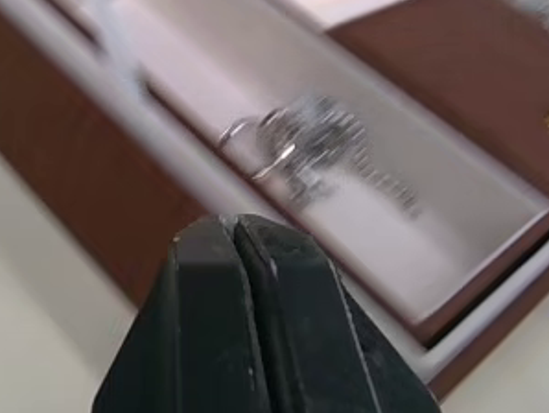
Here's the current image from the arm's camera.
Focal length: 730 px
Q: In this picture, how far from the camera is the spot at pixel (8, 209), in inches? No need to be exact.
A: 9 in
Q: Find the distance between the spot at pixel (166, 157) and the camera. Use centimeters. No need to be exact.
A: 17 cm
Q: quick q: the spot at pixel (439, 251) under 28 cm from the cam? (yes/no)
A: Yes
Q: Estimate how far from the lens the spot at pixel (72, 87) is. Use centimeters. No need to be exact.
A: 18 cm
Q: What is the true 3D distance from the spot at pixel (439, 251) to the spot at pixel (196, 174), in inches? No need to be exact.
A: 3 in
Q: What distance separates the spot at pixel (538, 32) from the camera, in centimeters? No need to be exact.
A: 26 cm
